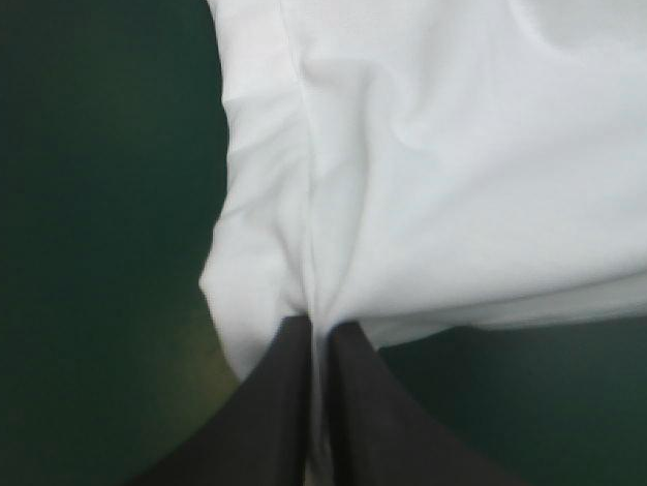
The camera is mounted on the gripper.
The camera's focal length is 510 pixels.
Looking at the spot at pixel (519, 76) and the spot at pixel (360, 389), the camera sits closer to the spot at pixel (360, 389).
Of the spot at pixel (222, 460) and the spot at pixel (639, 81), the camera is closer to the spot at pixel (222, 460).
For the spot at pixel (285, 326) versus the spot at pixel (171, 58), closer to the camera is the spot at pixel (285, 326).
